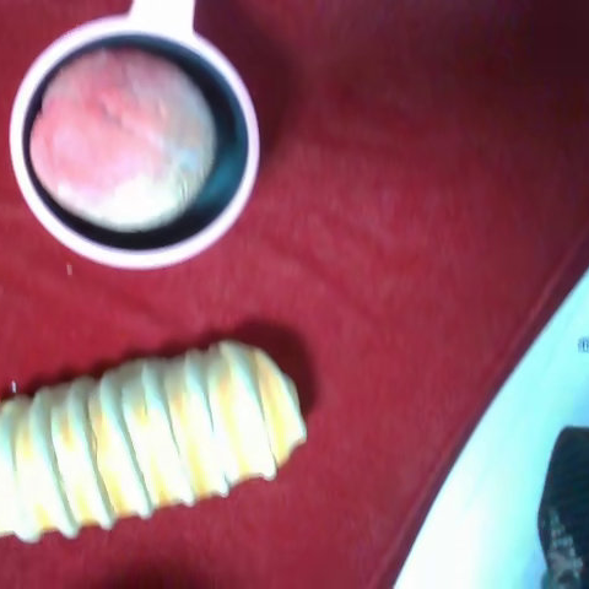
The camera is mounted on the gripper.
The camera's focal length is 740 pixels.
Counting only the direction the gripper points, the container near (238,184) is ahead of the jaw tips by 17.6 centimetres.
